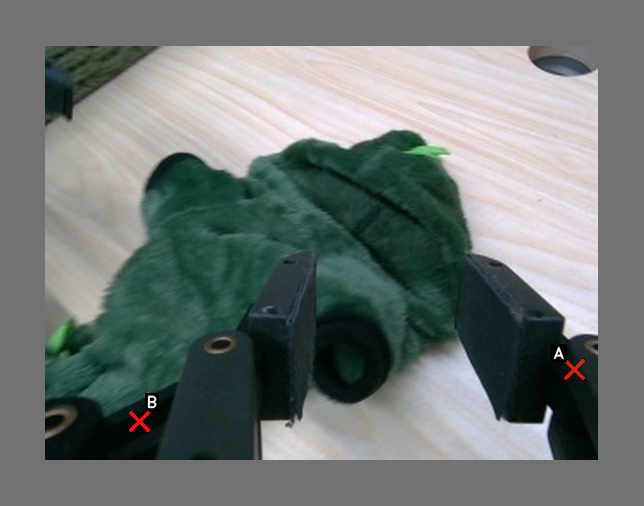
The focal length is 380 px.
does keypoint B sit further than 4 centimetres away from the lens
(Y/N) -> Y
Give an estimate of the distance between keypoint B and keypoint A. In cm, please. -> 7.3
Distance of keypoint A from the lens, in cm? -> 6.0
